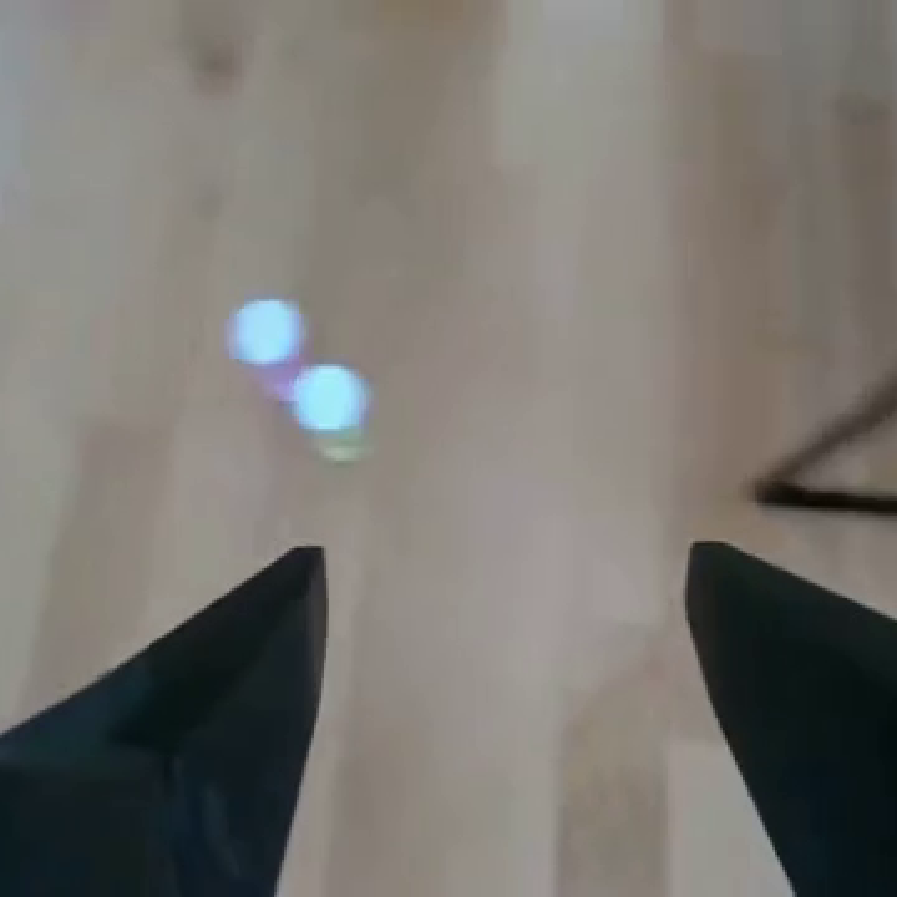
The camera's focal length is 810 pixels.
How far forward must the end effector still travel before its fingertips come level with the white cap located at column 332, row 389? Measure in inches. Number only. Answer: 8.5
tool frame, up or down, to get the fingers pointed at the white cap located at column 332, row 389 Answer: down
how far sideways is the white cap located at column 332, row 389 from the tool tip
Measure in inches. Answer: left by 2.0
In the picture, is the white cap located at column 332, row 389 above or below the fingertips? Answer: above
